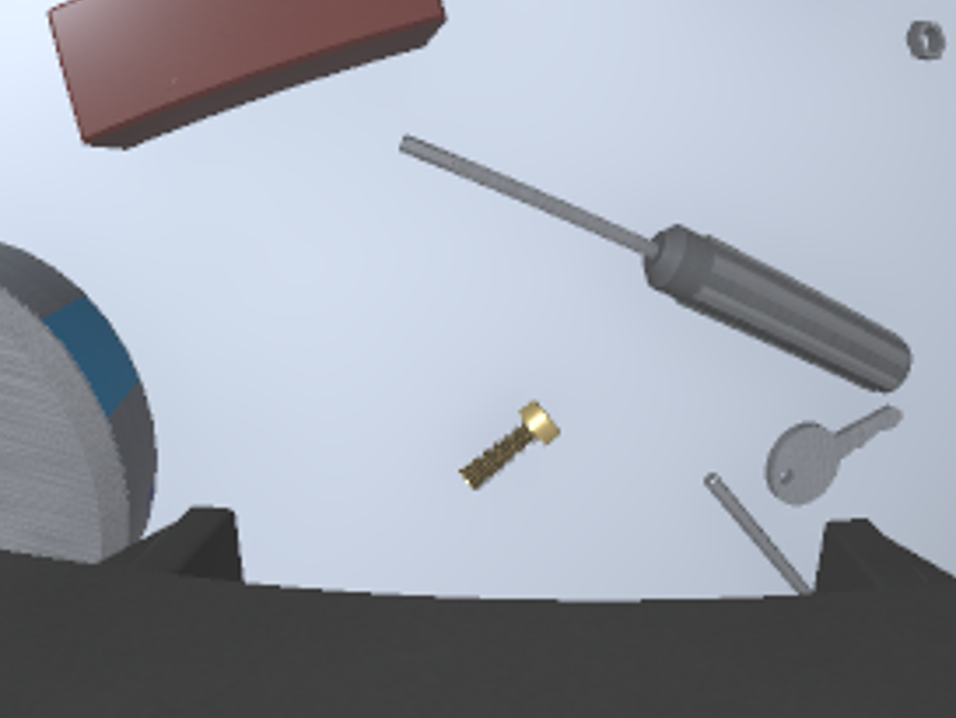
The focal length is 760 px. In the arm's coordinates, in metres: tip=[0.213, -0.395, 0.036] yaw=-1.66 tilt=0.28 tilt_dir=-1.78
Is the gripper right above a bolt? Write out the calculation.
Bolt: pixel (509, 443)
Where the gripper would land: (472, 469)
Offset right in the image ≈ 0.008 m
Offset up in the image ≈ 0.006 m
Image right, in the arm's axes = (cos(yaw), sin(yaw)) = (cos(-1.66), sin(-1.66)) = (-0.089, -0.996)
Image up, in the arm's axes = (-sin(yaw), cos(yaw)) = (0.996, -0.089)
Move = offset right · image right + offset up · image up = 0.008 · (-0.089, -0.996) + 0.006 · (0.996, -0.089) = (0.005, -0.009) m
Goal = tip + move = (0.213, -0.395) + (0.005, -0.009) = (0.218, -0.404) m
Distance to move = √(0.005² + (-0.009)²) = 0.010 m
Lined up (within 0.02 m)? 0.010 < 0.02, so yes
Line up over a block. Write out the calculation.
Block: pixel (246, 19)
Where the gripper would land: (472, 469)
Offset right in the image ≈ -0.041 m
Offset up in the image ≈ 0.086 m
Image right, in the arm's axes = (cos(yaw), sin(yaw)) = (cos(-1.66), sin(-1.66)) = (-0.089, -0.996)
Image up, in the arm's axes = (-sin(yaw), cos(yaw)) = (0.996, -0.089)
Move = offset right · image right + offset up · image up = -0.041 · (-0.089, -0.996) + 0.086 · (0.996, -0.089) = (0.089, 0.033) m
Goal = tip + move = (0.213, -0.395) + (0.089, 0.033) = (0.302, -0.362) m
Distance to move = √(0.089² + 0.033²) = 0.095 m
Lined up before moving (within 0.02 m)? 0.095 ≥ 0.02, so no
